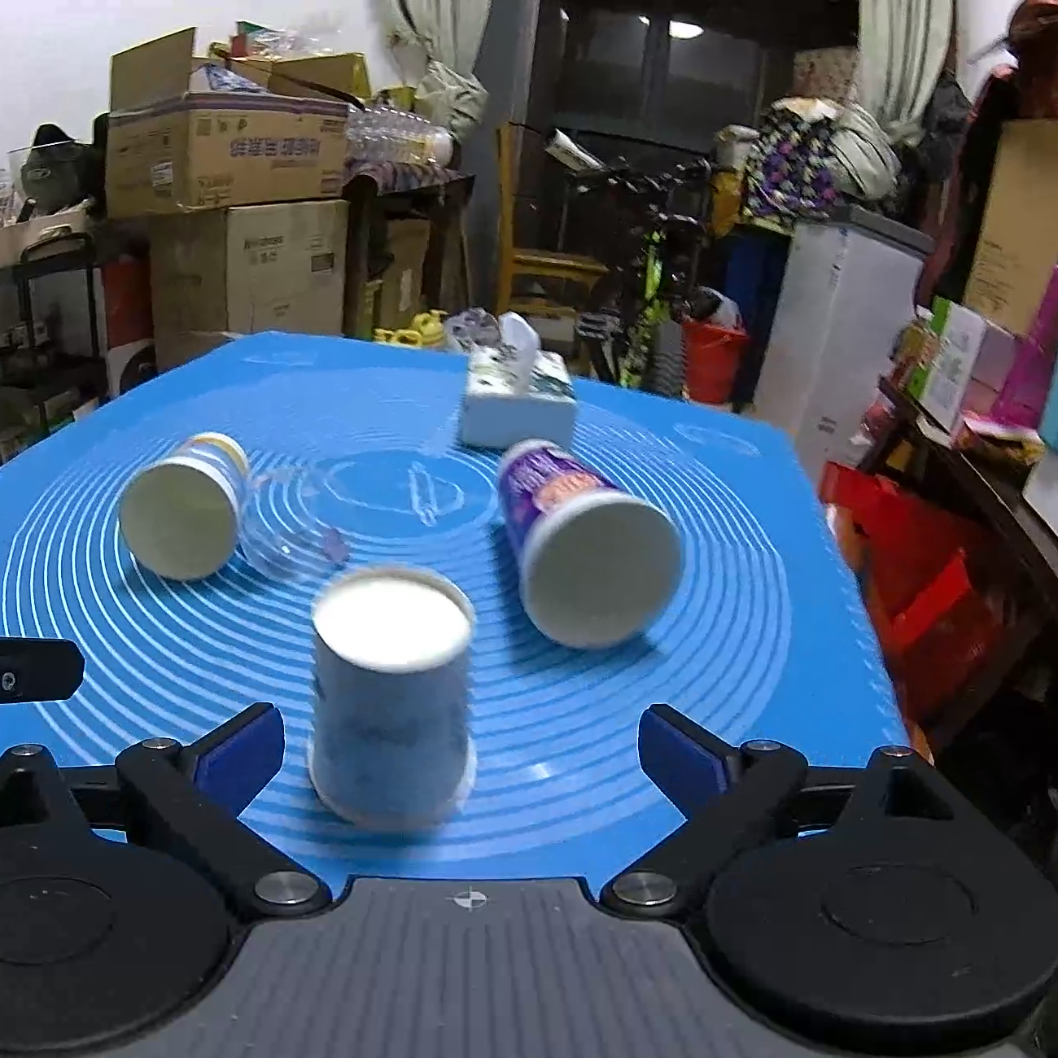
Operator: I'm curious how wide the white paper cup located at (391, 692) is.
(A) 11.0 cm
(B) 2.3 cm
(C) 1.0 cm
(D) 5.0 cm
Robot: D
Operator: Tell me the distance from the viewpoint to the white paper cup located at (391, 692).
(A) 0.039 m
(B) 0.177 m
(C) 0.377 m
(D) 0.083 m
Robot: B
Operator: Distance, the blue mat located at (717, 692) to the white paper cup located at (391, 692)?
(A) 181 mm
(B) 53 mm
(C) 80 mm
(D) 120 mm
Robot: A
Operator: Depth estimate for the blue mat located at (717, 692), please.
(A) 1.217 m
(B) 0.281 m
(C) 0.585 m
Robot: B
